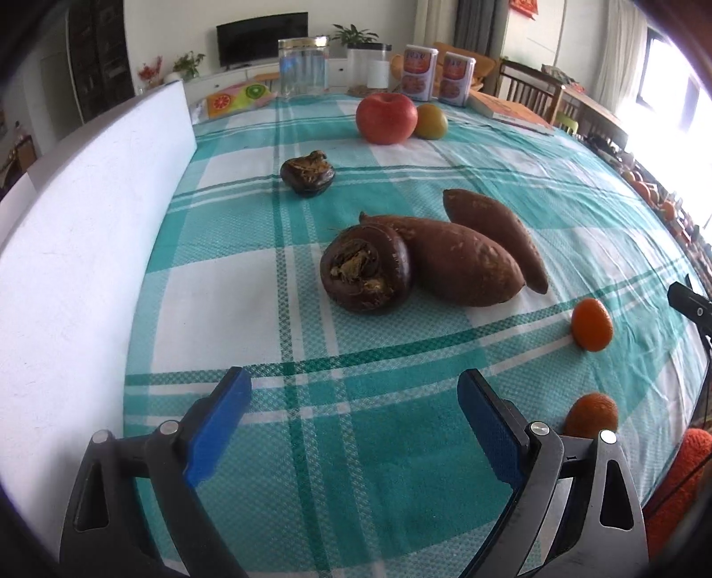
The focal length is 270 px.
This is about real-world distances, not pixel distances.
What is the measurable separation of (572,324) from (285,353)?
172 mm

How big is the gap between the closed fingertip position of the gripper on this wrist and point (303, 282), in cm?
5.4

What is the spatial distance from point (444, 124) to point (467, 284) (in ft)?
0.852

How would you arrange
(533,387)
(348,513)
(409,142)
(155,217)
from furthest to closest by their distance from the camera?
(409,142) > (155,217) > (533,387) > (348,513)

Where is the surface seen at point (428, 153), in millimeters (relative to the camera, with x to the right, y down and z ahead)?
(83, -155, 266)

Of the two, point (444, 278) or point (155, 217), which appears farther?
point (155, 217)

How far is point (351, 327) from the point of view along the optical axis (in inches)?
5.40

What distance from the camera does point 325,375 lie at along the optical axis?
0.400 feet

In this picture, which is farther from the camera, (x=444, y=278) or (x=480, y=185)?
(x=480, y=185)

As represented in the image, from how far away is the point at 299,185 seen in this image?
191 millimetres

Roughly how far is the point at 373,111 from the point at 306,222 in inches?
6.25

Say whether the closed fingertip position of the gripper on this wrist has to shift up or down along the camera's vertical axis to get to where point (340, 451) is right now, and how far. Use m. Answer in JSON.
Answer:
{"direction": "down", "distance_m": 0.031}

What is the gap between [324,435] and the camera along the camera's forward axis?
0.105m

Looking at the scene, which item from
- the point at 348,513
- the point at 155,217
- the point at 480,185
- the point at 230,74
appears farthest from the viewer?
the point at 230,74

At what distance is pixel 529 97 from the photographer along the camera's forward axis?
1386 mm

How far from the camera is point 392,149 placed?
0.264 m

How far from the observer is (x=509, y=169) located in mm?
266

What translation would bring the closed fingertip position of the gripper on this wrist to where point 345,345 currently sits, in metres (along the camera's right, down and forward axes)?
(-0.003, -0.010, 0.001)

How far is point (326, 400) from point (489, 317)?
0.326 feet

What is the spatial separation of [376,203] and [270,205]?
0.266 feet

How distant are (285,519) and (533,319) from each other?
0.169 meters

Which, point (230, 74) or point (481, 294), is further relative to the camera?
point (230, 74)

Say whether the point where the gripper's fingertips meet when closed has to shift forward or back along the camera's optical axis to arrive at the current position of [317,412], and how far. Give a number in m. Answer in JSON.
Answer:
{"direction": "back", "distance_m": 0.020}

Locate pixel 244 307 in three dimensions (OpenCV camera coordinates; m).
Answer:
(-0.058, 0.007, 0.140)

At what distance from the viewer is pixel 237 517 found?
0.078 meters

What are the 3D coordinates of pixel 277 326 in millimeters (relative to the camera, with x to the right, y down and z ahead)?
(-38, 16, 135)

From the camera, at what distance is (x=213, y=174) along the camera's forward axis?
22.9 centimetres
